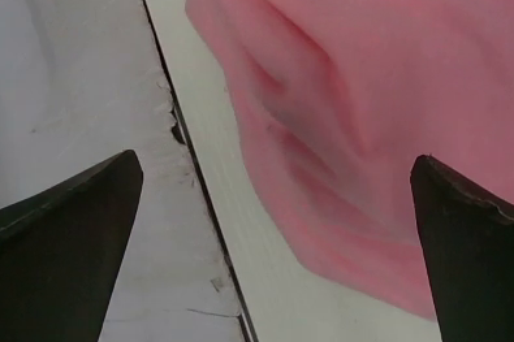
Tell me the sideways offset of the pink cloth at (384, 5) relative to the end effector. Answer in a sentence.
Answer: To be in line with the pink cloth, the fingertips should slide 37mm right.
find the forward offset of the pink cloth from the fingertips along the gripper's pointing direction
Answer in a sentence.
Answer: Measured along the approach axis, the fingertips are short of the pink cloth by 63mm.
